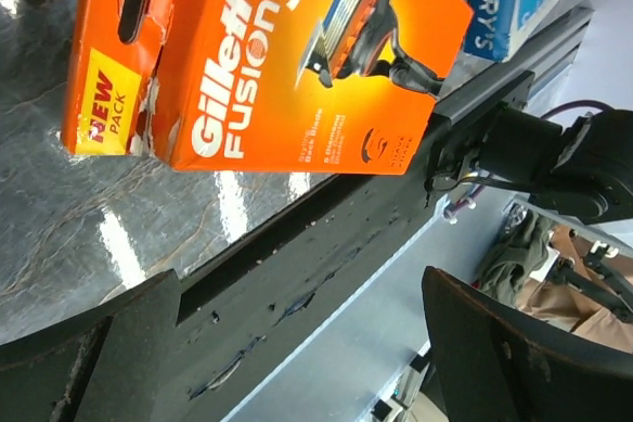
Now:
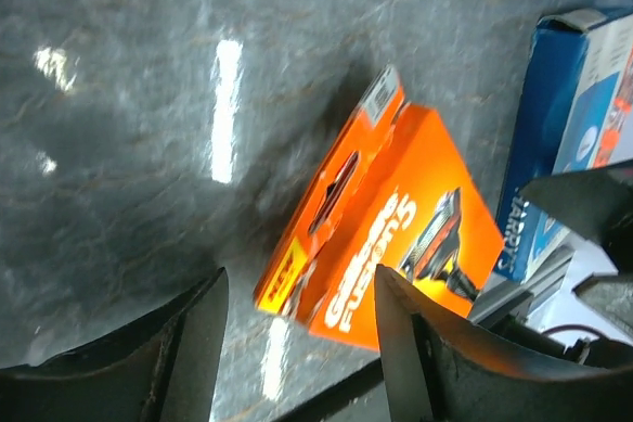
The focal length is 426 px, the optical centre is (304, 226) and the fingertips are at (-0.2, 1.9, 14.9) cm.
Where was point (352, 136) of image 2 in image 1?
out of view
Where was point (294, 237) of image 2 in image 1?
[90, 47]
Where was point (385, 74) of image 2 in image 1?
out of view
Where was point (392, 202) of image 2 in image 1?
out of view
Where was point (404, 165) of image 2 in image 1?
out of view
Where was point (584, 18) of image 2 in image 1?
out of view
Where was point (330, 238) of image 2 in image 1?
[164, 42]
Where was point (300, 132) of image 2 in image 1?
out of view
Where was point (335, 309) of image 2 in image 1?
[207, 135]
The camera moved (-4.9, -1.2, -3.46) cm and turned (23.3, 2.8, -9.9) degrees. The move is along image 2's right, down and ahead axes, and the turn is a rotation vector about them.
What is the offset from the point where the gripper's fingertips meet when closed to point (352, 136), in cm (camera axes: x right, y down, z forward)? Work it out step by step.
In image 1: out of view, so can't triangulate
Depth by eye ≈ 14.8 cm
Right of the camera = (x - centre x) * depth / focal length = (352 - 304) * 14.8 / 426 = 1.7 cm
Down from the camera = (y - centre y) * depth / focal length = (136 - 226) * 14.8 / 426 = -3.1 cm
From the fingertips = (right, down, depth) - fingertips = (1.7, -3.1, 14.8) - (-0.2, 1.9, 14.9) = (1.9, -5.0, -0.1) cm
Between the fingers? no
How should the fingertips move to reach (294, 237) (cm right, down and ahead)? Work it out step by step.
In image 1: (90, 47)
Lens distortion: small
With the camera's turn undone = (90, 47) rotated by (-23.3, -2.8, 9.9) degrees = (102, 195)
Disparity in x = 102 - 294 = -192 px
Pixels from centre = 102 - 304 = -202 px
Depth = (focal length * move right - pixels from centre * move ahead) / disparity = (426 * (-4.9) - (-202) * (-3.46)) / (-192) = (-2087.4 - 698.92) / (-192) = -2786.32 / (-192) = 14.5 cm
Right of the camera = (x - centre x) * depth / focal length = (294 - 304) * 14.5 / 426 = -0.3 cm
Down from the camera = (y - centre y) * depth / focal length = (237 - 226) * 14.5 / 426 = 0.4 cm
From the fingertips = (right, down, depth) - fingertips = (-0.3, 0.4, 14.5) - (-0.2, 1.9, 14.9) = (-0.1, -1.5, -0.4) cm
Between the fingers? maybe
